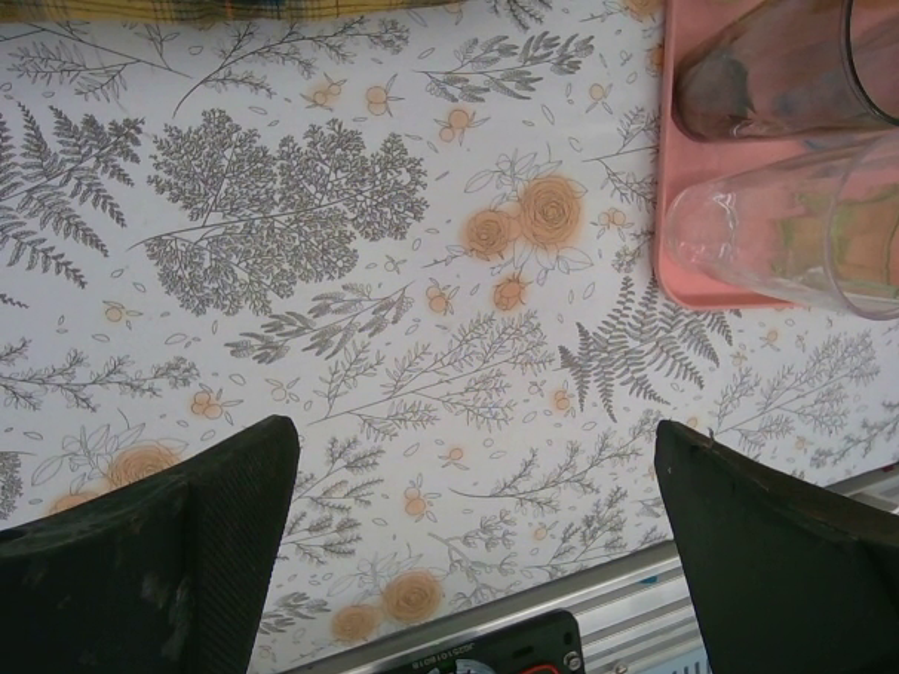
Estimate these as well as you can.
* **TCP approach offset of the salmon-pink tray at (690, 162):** 26 centimeters
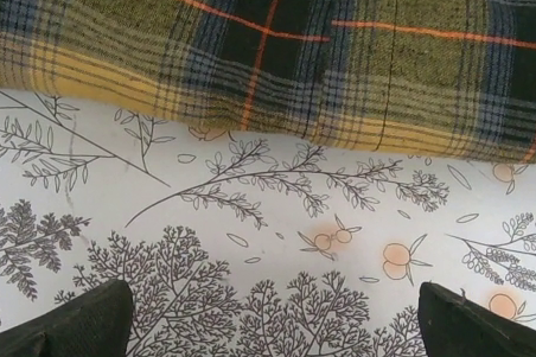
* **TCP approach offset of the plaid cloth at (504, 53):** 8 centimeters
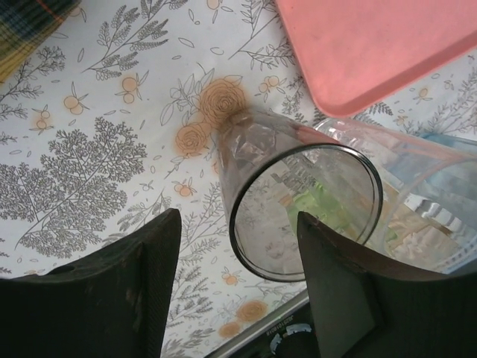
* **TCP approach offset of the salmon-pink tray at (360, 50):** 17 centimeters
